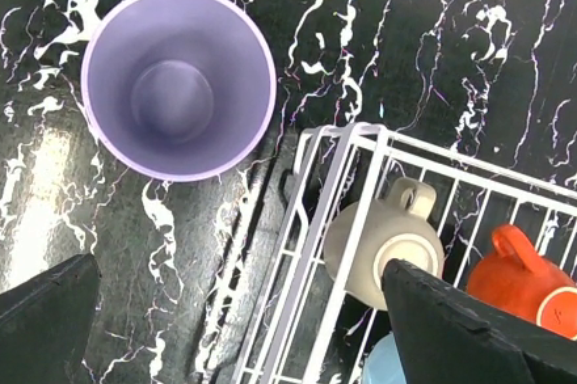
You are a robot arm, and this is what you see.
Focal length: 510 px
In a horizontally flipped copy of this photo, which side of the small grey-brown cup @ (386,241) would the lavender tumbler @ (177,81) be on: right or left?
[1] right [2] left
1

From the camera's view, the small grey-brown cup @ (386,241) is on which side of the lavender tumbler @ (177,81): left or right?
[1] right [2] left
1

